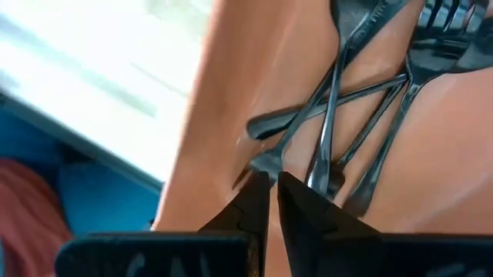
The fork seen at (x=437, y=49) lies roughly 9.9 cm from the fingertips.
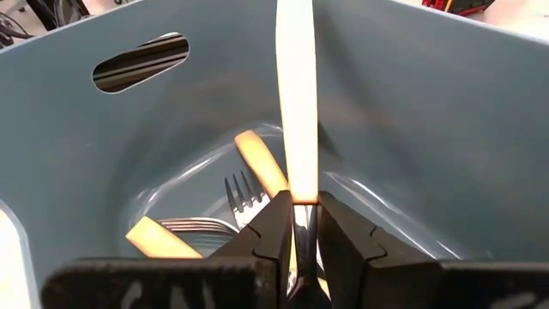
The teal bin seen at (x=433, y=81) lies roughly 8.7 cm from the fingertips.
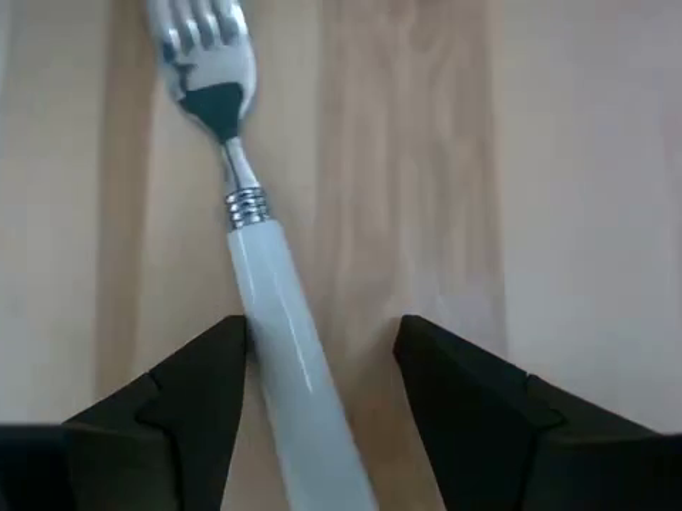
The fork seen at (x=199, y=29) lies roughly 8.1 cm from the fingertips.
